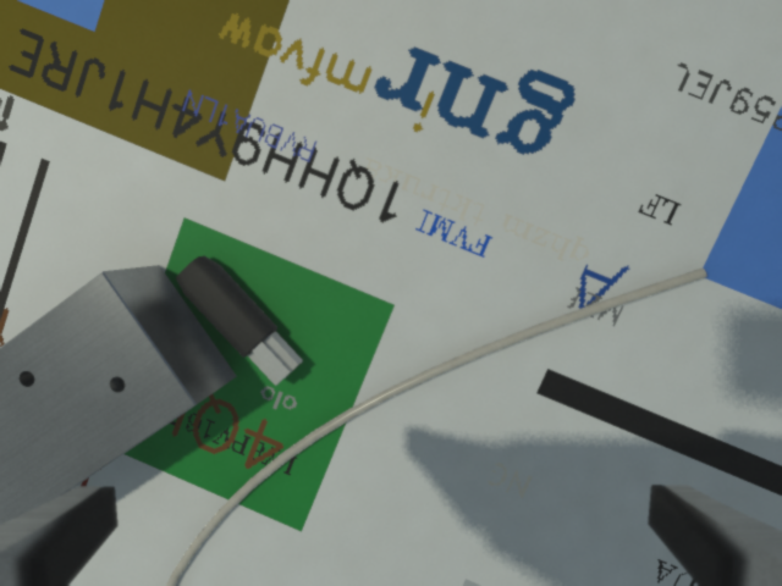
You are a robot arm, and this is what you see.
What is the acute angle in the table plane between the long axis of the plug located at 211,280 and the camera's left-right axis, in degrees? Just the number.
47
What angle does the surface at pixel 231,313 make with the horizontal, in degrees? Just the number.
1
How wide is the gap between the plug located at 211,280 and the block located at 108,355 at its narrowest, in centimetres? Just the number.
0.6
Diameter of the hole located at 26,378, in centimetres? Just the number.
0.5
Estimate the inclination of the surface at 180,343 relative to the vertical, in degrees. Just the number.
0
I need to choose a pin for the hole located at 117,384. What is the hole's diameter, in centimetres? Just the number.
0.5
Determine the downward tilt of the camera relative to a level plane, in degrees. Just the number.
82
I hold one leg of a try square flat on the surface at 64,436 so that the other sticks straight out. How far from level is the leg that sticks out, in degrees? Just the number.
90
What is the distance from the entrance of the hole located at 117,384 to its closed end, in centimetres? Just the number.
0.5
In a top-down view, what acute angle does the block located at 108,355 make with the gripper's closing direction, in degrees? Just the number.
34
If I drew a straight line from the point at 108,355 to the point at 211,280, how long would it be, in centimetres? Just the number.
4.1
